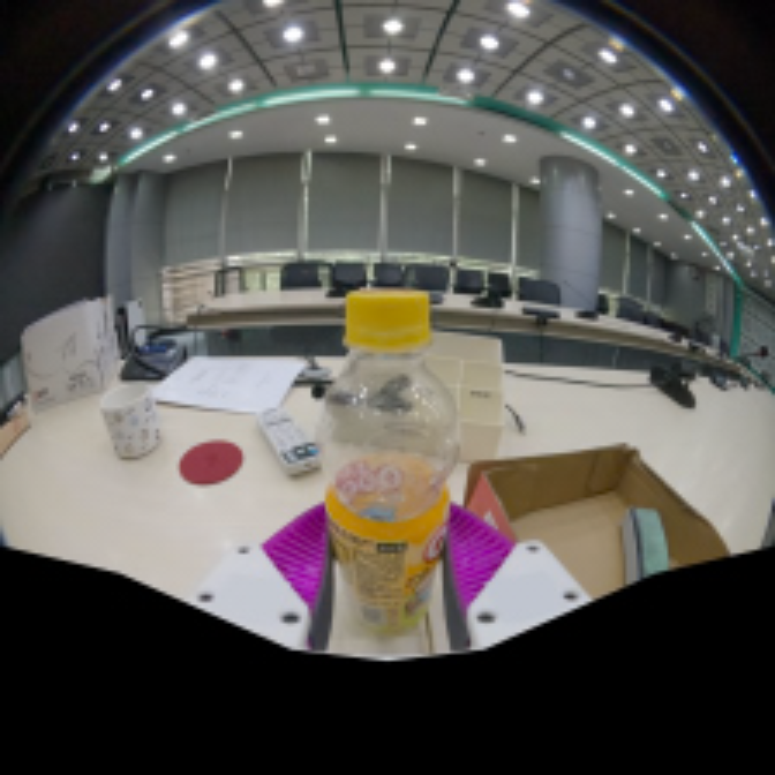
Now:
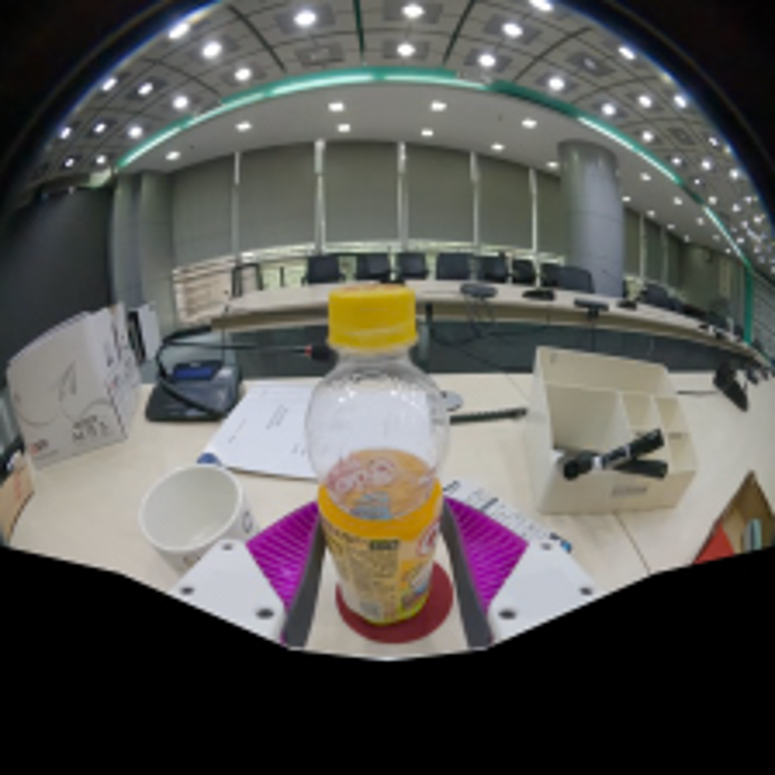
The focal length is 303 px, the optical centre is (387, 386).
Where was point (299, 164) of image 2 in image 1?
[286, 173]
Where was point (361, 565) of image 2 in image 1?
moved
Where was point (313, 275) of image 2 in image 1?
[292, 280]
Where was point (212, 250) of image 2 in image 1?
[200, 252]
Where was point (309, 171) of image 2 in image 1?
[296, 180]
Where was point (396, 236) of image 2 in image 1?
[375, 247]
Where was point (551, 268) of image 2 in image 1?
[525, 281]
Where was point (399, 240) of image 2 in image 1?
[378, 251]
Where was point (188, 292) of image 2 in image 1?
[175, 291]
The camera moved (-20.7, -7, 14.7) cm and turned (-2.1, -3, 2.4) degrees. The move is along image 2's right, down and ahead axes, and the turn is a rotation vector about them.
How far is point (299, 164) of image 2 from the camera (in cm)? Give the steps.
Same point in image 1: (286, 173)
Lens distortion: too large to triangulate
Depth: about 377.3 cm
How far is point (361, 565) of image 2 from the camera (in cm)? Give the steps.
Same point in image 1: it moved, so can't triangulate
Depth: about 12.2 cm
